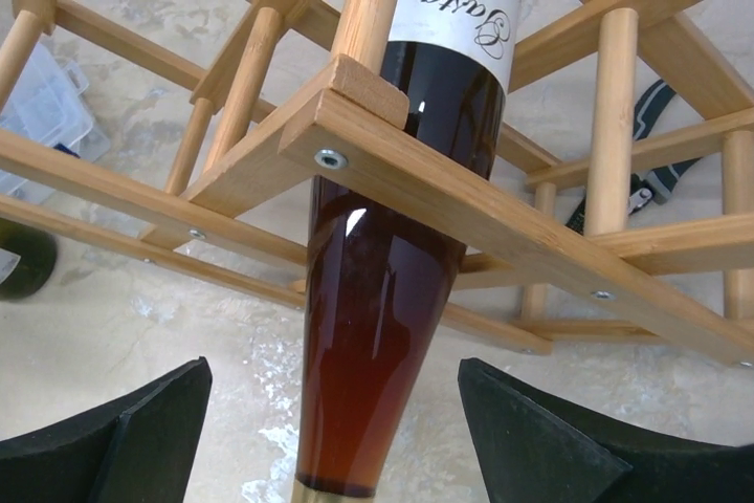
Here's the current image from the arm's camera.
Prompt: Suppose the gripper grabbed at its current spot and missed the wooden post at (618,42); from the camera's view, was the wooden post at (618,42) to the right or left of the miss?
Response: right

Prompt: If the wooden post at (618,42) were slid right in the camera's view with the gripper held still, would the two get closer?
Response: no

